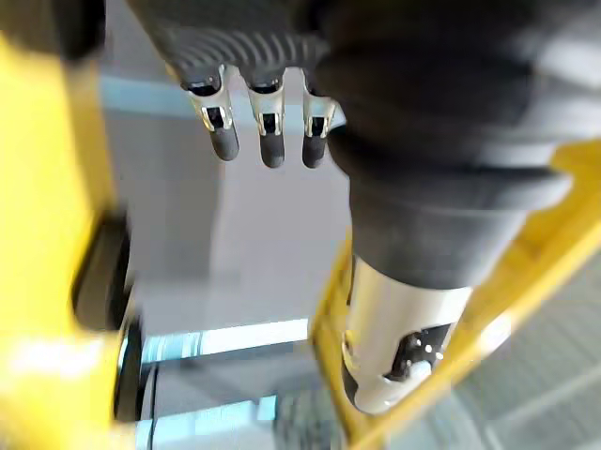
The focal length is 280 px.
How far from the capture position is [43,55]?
261 mm

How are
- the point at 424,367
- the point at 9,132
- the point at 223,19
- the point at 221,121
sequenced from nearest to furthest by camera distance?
the point at 223,19, the point at 424,367, the point at 221,121, the point at 9,132

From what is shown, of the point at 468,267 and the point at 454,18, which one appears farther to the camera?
the point at 468,267

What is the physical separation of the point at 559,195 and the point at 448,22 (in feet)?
0.14

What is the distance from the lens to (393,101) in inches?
2.17

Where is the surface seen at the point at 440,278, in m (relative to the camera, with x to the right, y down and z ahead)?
(0.034, 0.012, 0.072)

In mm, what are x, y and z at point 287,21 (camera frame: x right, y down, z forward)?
(-5, -47, 64)

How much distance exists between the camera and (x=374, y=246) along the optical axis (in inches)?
3.01

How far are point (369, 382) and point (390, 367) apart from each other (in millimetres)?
19

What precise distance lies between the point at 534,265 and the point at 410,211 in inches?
20.78

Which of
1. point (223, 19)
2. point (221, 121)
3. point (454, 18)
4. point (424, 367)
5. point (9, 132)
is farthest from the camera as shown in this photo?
point (9, 132)

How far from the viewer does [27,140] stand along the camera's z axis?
0.851 ft

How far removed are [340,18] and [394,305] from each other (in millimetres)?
72

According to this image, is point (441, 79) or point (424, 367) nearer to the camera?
point (441, 79)

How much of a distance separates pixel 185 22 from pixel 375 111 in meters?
0.05

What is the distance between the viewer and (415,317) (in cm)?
8.3

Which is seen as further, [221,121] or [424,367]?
[221,121]

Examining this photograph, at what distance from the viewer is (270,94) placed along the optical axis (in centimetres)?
13.6

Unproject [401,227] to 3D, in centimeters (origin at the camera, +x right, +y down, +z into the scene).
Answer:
(2.2, -0.1, 6.8)

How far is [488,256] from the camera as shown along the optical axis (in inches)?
2.67

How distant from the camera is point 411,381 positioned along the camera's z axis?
0.362 feet

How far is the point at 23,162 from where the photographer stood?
0.26 meters
